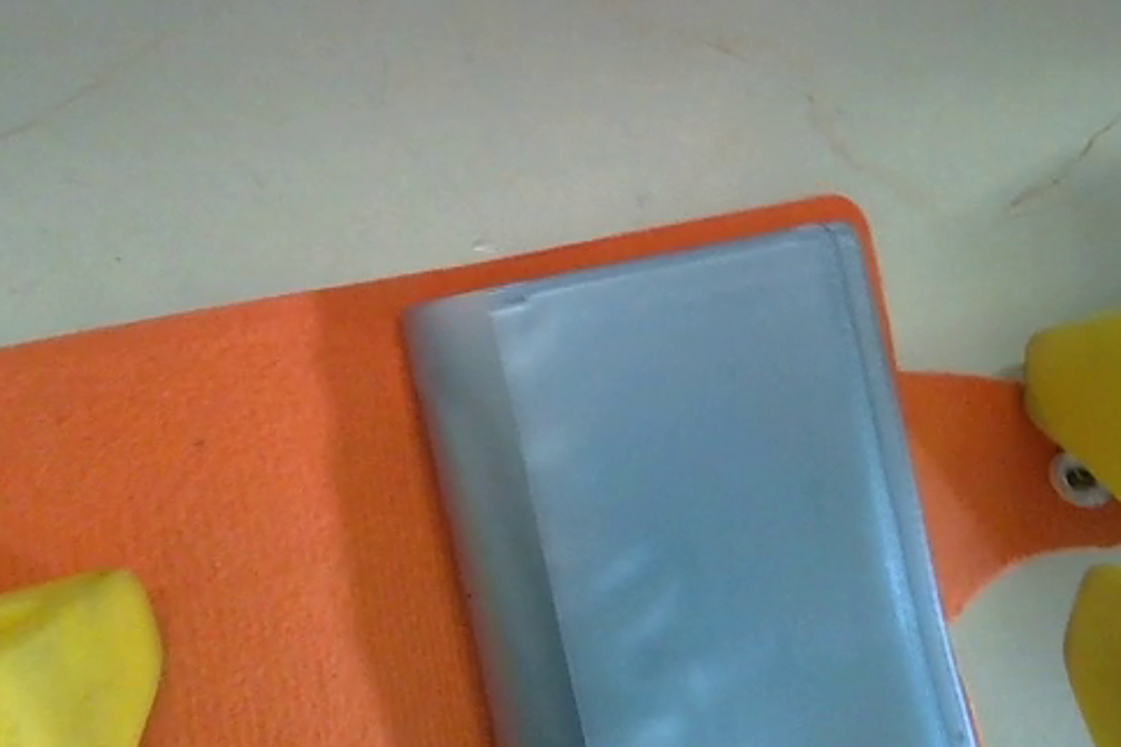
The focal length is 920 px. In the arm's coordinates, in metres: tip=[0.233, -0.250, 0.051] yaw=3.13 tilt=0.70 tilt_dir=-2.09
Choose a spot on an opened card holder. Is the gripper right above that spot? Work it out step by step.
Opened card holder: at (198, 441)
Where the gripper would land: (542, 582)
Gap right in the image ≈ -0.041 m
Gap up in the image ≈ 0.018 m
Image right, in the arm's axes = (cos(yaw), sin(yaw)) = (cos(3.13), sin(3.13)) = (-1.000, 0.012)
Image up, in the arm's axes = (-sin(yaw), cos(yaw)) = (-0.012, -1.000)
Move = gap right × image right + gap up × image up = -0.041 × (-1.000, 0.012) + 0.018 × (-0.012, -1.000) = (0.041, -0.018) m
Goal = tip + move = (0.233, -0.250) + (0.041, -0.018) = (0.274, -0.268) m
Length of the move = √(0.041² + (-0.018)²) = 0.045 m
Lined up (within 0.02 m)? 0.045 ≥ 0.02, so no
